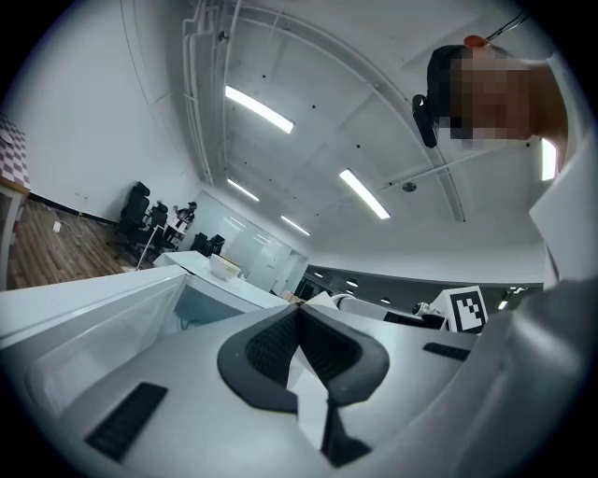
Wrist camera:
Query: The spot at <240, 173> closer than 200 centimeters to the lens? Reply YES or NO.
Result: NO.
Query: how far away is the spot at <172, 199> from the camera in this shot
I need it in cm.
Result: 339.2 centimeters.
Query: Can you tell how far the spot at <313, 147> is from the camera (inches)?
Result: 108.9 inches.
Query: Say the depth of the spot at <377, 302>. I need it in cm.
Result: 662.7 centimeters.
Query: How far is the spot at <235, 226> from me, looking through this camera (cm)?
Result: 515.7 centimeters.
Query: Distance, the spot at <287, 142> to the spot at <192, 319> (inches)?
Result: 143.0 inches.
